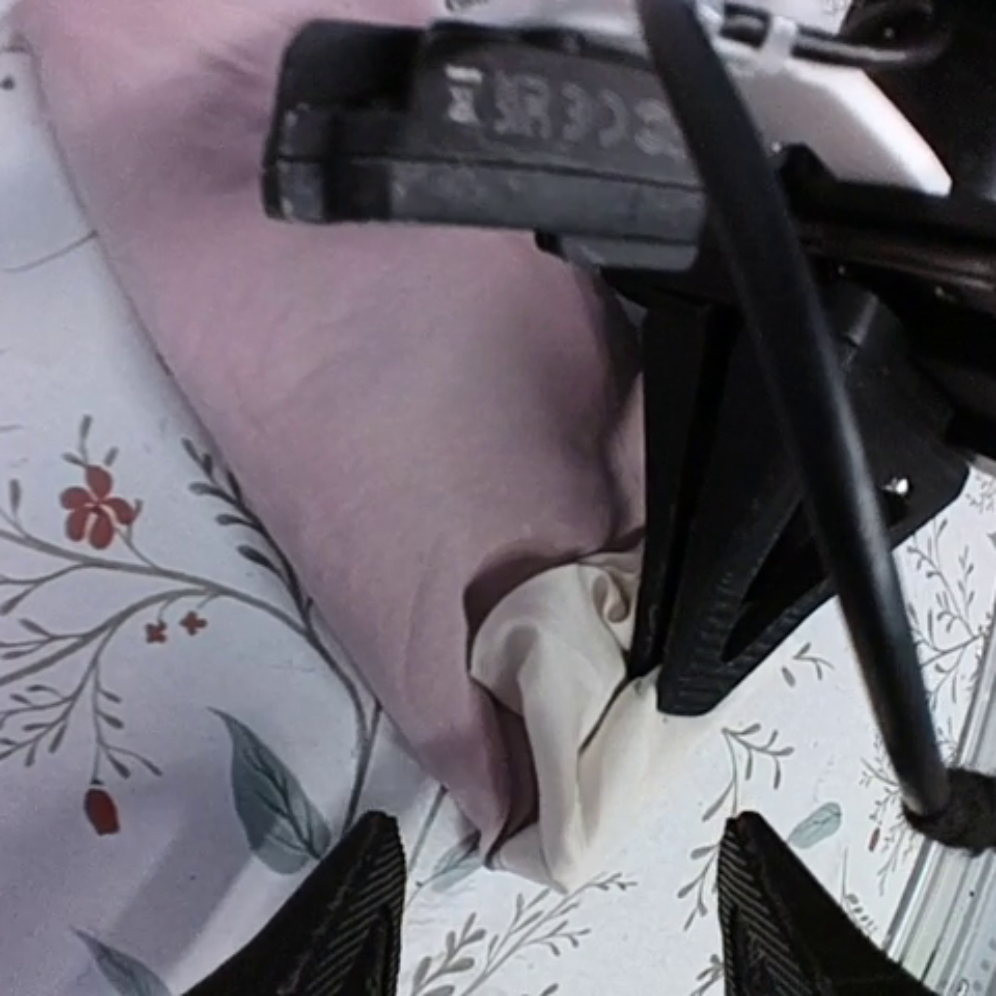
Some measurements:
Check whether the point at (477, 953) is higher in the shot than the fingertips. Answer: No.
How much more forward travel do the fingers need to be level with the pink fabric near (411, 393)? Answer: Close to 5.8 cm.
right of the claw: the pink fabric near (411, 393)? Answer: no
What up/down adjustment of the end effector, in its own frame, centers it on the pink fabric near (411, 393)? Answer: It's 4.9 cm up in the gripper's frame.
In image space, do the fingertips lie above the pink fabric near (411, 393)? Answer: No.
